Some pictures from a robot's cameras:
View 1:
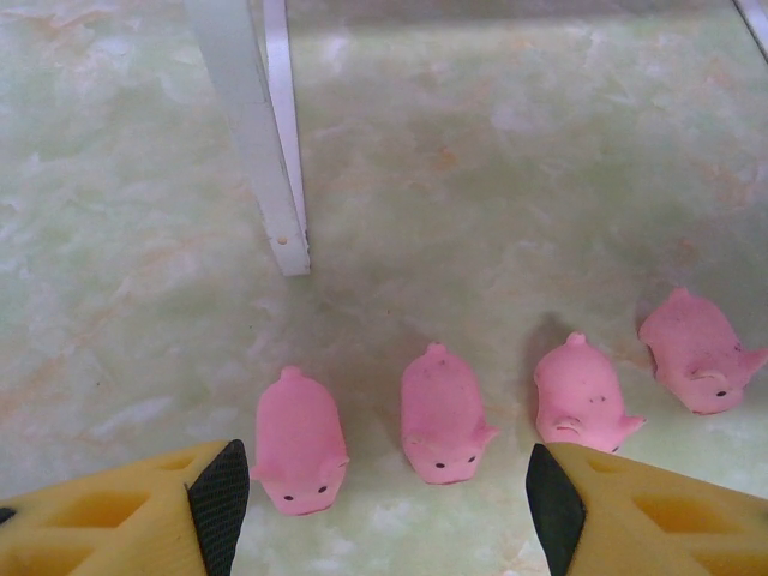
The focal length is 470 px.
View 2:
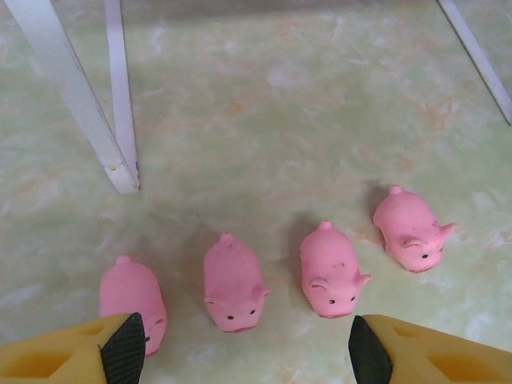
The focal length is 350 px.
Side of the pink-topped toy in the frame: right.
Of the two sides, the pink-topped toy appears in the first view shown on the right.
